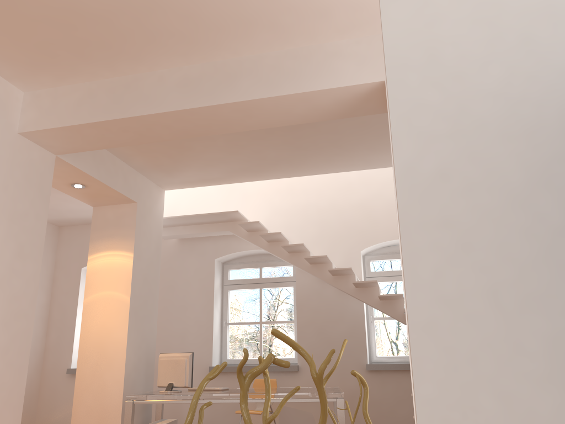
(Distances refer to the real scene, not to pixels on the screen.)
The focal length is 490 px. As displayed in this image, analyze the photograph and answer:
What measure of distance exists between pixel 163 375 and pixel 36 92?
3.27 meters

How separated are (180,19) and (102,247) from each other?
3.52 metres

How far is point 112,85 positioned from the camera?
4158 millimetres

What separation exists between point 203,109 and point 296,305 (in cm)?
438

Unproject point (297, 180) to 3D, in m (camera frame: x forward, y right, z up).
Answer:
(7.80, 0.24, 0.51)

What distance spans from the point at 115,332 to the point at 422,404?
5.59 m

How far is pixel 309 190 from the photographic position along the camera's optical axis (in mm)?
7707

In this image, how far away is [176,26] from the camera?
3.56m

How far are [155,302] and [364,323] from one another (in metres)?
2.90

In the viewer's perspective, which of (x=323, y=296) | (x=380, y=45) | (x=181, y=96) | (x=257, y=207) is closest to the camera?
(x=380, y=45)

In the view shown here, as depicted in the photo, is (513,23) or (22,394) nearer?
(513,23)

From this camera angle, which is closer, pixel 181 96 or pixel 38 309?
pixel 181 96

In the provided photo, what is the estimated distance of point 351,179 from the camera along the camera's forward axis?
24.9ft

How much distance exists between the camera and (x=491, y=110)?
2.58ft

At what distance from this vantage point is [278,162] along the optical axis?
6.00m

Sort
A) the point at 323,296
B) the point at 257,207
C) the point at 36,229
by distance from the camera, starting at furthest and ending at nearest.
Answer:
the point at 257,207, the point at 323,296, the point at 36,229

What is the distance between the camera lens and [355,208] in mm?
7440

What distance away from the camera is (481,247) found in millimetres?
732

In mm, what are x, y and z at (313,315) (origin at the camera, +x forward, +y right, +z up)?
(7137, 455, -1509)

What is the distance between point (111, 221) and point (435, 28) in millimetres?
5854

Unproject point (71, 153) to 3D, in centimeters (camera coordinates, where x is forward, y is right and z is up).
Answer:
(469, -202, 56)

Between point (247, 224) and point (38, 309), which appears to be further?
point (38, 309)

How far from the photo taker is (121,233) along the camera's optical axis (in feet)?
20.0
